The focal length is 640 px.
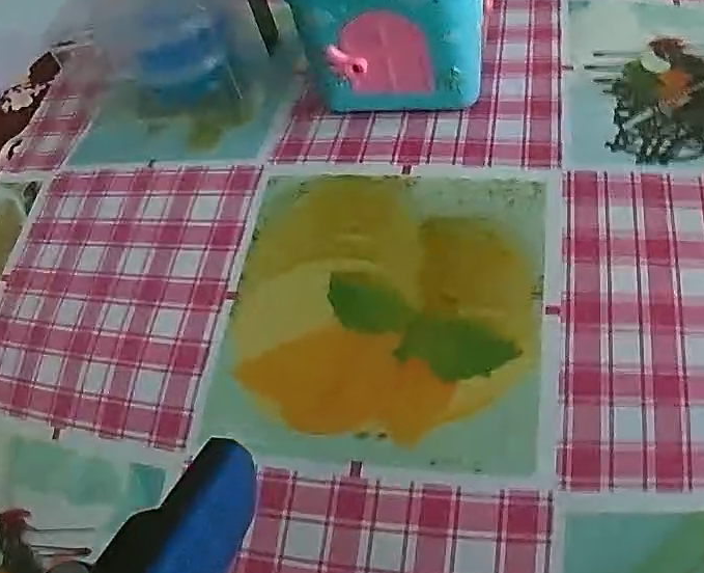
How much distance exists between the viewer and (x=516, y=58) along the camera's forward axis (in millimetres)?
277

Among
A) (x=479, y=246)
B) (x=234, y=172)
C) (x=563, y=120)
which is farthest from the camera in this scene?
(x=234, y=172)

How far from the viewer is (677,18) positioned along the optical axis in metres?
0.270

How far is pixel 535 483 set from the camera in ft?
0.591

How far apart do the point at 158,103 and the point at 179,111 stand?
0.047 feet

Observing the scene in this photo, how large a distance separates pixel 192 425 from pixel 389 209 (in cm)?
10.9

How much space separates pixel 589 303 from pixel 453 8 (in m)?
0.117

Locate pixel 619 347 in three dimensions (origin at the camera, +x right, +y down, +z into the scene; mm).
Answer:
(87, 21, 196)

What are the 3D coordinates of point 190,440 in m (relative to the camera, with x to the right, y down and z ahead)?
(-0.058, 0.053, 0.215)

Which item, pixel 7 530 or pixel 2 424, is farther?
pixel 2 424

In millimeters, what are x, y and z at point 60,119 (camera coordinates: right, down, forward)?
(-172, -92, 333)

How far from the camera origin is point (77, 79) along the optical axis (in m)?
0.348

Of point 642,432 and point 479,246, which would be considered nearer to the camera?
point 642,432

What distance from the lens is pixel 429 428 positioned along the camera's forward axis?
0.649 feet

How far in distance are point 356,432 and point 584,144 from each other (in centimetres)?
14.5

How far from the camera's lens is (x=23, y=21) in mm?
405

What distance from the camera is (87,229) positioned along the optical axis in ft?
0.916

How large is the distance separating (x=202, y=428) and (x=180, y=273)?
6.8cm

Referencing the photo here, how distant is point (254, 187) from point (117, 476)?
0.129 meters

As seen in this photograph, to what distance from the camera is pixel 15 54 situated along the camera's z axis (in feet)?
1.250

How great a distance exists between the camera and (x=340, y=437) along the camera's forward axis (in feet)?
0.668

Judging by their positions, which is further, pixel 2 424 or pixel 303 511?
pixel 2 424

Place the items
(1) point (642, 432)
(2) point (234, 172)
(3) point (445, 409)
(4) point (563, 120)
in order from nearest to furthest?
(1) point (642, 432) < (3) point (445, 409) < (4) point (563, 120) < (2) point (234, 172)
